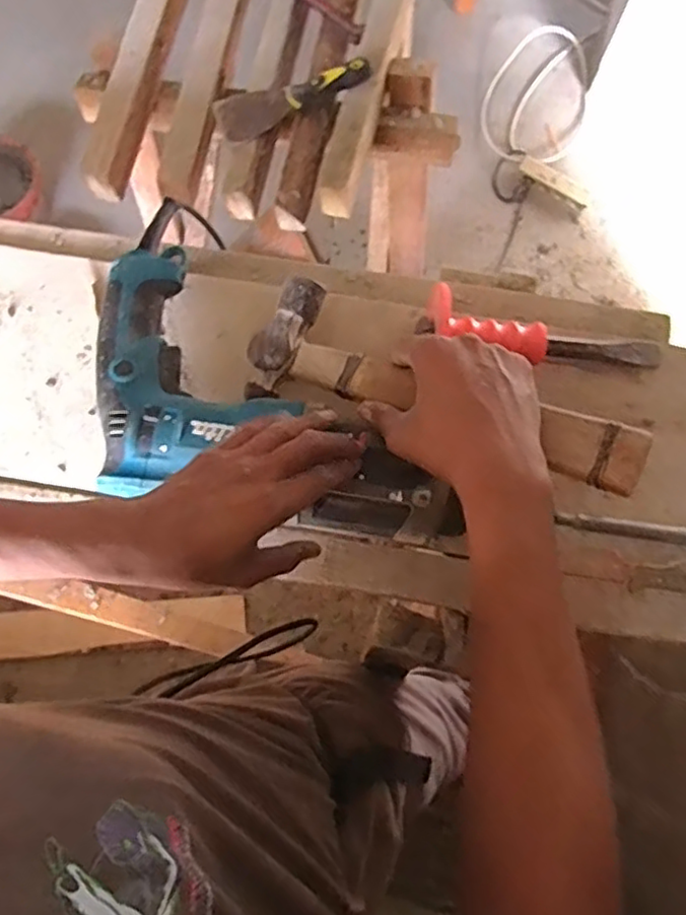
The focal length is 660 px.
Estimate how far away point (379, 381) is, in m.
0.444
